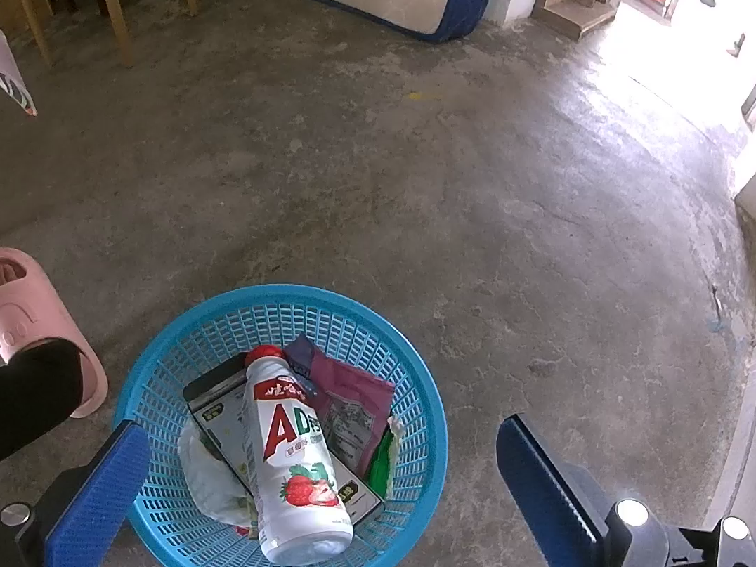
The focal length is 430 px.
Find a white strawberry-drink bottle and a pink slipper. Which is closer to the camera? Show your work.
White strawberry-drink bottle: pixel (294, 465), depth ≈ 29.2 cm
Pink slipper: pixel (25, 319), depth ≈ 42.9 cm
Comparison: 29.2 < 42.9
Closer: white strawberry-drink bottle
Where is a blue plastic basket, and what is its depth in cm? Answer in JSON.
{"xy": [412, 502], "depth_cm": 29.9}
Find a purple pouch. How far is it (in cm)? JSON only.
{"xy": [349, 402], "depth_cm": 38.6}
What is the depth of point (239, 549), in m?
0.333
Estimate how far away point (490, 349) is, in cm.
57.0
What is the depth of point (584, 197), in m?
0.718
